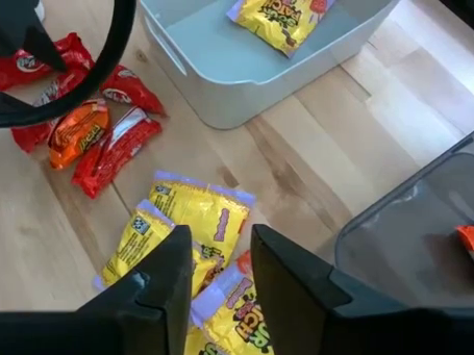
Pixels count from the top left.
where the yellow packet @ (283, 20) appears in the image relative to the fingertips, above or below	above
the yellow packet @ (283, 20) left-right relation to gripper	right
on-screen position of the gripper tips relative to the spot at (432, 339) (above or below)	above
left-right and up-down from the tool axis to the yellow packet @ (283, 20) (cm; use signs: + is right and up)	(7, 9)
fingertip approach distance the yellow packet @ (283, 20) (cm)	25
